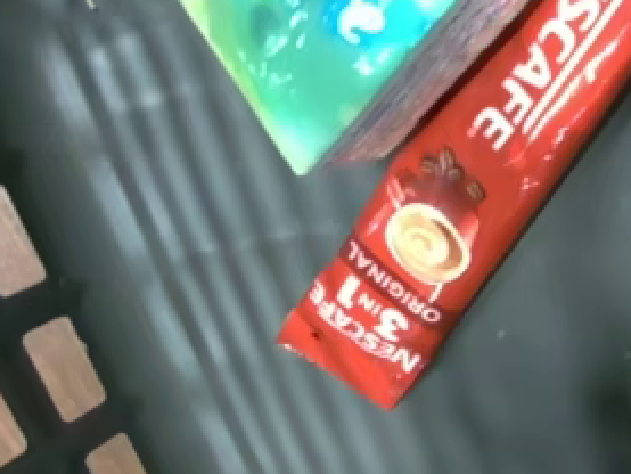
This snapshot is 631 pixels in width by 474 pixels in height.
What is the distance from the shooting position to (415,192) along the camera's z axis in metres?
0.15

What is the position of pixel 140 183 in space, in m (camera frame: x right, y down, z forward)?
(-0.043, -0.013, 0.202)

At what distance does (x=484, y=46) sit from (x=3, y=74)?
0.12 metres

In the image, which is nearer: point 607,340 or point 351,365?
point 607,340

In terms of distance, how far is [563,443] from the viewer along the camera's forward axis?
16.0 cm

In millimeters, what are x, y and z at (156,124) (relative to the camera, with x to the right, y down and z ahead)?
(-37, -27, 192)

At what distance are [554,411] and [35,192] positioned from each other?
0.14 metres

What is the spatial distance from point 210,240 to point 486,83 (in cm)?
9.0

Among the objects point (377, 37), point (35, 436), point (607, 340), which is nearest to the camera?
point (377, 37)

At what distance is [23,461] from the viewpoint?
0.630 feet

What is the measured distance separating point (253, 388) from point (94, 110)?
0.266 feet

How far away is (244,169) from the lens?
183 mm

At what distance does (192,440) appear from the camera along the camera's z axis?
0.725ft

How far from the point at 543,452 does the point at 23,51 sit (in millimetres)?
156

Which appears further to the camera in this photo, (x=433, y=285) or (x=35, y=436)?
(x=35, y=436)

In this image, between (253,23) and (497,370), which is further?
(497,370)

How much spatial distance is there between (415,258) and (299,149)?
0.04m

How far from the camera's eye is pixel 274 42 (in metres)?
0.13

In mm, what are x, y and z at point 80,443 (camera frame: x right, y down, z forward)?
(-58, 53, 203)

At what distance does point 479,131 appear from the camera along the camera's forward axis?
135mm

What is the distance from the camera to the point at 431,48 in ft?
0.38

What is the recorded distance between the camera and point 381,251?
15.7 centimetres

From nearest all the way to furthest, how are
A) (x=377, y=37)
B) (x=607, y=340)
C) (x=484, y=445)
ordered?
(x=377, y=37)
(x=607, y=340)
(x=484, y=445)
